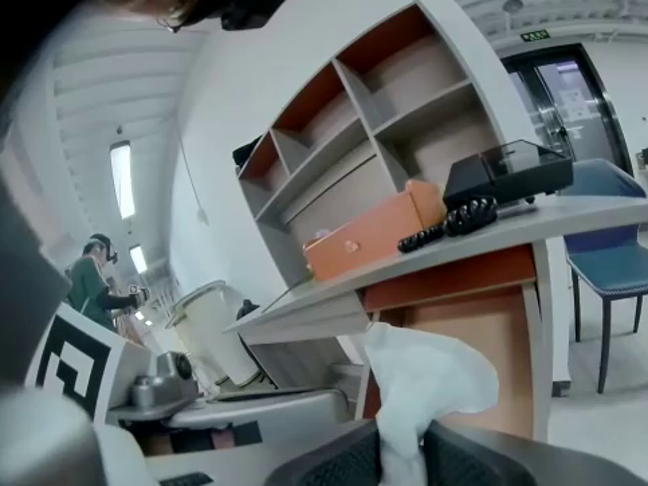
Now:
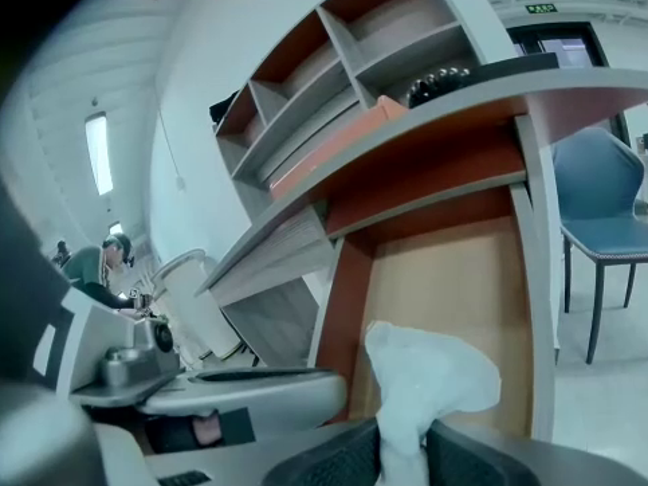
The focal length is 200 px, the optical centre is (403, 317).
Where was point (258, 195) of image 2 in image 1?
[281, 236]
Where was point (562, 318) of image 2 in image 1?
[573, 348]
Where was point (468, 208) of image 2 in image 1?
[485, 291]
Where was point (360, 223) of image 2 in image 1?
[395, 305]
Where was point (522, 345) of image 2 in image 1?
[527, 411]
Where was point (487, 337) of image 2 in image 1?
[500, 404]
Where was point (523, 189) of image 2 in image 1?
[533, 292]
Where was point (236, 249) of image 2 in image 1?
[278, 313]
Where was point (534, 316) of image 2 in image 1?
[534, 403]
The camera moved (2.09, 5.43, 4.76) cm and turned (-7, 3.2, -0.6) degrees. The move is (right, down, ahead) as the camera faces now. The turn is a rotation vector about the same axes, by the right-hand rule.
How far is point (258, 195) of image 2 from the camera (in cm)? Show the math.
Same point in image 1: (281, 236)
Lens distortion: too large to triangulate
Depth by eye ~ 66.1 cm
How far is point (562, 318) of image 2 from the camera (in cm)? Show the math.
Same point in image 1: (573, 348)
Lens distortion: too large to triangulate
Depth by eye ~ 85.9 cm
